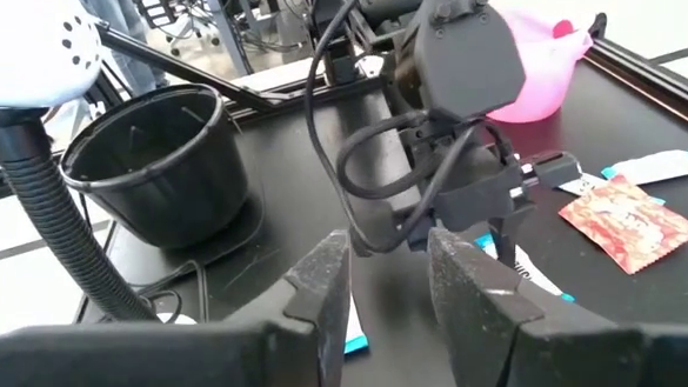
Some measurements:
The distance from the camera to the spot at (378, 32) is 0.28 m.
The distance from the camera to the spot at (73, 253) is 0.21 m.
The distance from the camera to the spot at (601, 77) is 0.53 m.
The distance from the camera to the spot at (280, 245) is 0.43 m.
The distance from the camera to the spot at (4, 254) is 0.53 m.
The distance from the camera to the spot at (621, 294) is 0.31 m.
